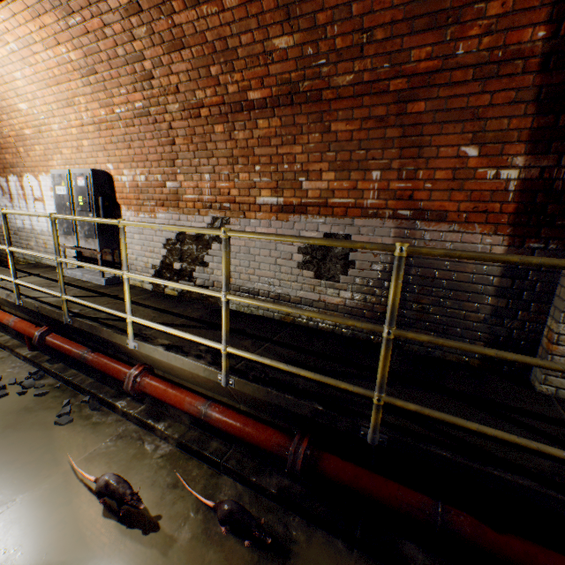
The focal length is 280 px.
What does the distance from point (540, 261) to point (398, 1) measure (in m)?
2.22

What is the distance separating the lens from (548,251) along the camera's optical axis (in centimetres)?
237

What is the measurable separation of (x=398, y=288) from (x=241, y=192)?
2596 mm

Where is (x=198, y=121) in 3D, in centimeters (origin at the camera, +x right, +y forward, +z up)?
(-106, 354, 202)

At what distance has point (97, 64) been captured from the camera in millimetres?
3613

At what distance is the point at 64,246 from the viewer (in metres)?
5.30

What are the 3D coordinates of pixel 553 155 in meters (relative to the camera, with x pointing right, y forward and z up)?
(2.12, 2.21, 0.99)

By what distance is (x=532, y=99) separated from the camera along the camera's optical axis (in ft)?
7.06

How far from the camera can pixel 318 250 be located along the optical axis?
3.26 m

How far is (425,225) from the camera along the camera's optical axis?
275 centimetres

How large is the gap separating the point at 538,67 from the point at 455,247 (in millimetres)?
1398

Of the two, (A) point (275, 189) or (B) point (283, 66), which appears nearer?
(B) point (283, 66)

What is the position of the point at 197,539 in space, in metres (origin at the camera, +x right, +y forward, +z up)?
(-0.63, 2.09, -1.90)

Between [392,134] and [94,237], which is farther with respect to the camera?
[94,237]

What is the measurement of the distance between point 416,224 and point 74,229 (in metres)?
5.52

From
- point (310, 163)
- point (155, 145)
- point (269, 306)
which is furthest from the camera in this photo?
point (155, 145)

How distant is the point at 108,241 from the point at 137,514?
163 inches

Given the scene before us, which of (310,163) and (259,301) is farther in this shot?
(310,163)

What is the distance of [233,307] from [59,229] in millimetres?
3897

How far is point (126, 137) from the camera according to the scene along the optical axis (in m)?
4.21

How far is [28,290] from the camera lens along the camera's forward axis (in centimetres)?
448

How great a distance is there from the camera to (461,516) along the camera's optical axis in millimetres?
1822

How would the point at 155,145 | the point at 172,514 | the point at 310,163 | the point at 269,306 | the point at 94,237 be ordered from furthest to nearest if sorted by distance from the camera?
the point at 94,237
the point at 155,145
the point at 310,163
the point at 172,514
the point at 269,306
